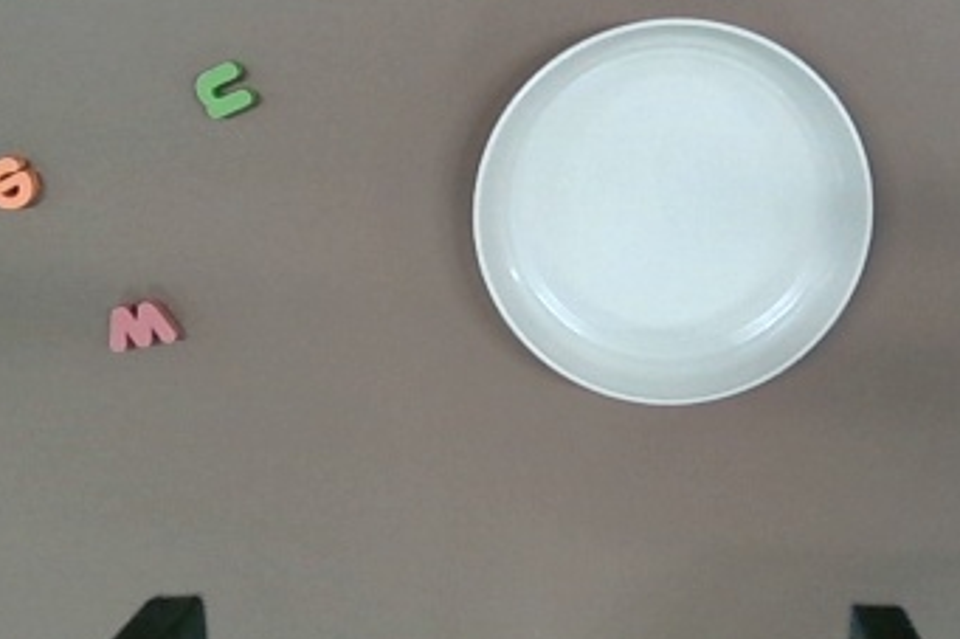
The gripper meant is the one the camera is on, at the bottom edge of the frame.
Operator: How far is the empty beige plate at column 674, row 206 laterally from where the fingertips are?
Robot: 4.8 cm right
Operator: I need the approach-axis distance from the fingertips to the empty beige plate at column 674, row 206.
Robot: 40.3 cm
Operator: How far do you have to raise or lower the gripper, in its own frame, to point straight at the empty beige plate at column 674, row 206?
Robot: 2.6 cm up
